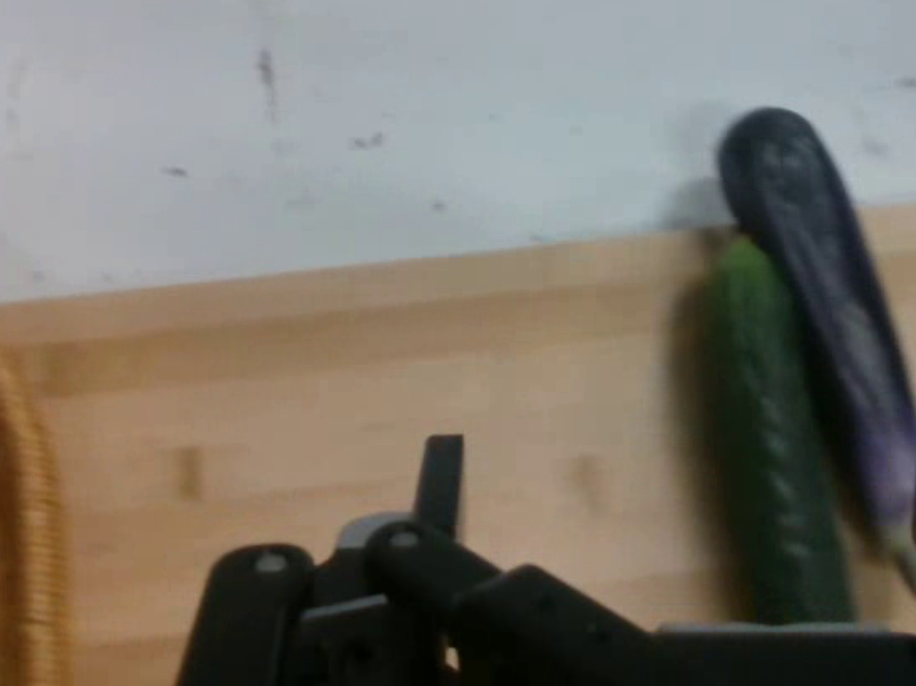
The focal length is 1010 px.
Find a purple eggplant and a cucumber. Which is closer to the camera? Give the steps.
Purple eggplant: at (786, 191), depth ~ 39.8 cm
Cucumber: at (774, 477), depth ~ 36.0 cm
Depths: 36.0 < 39.8
Answer: cucumber
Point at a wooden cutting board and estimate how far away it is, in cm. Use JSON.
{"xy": [226, 414], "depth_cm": 40.0}
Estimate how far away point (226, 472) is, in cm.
39.1
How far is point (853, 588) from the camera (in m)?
0.360
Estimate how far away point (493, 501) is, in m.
0.388
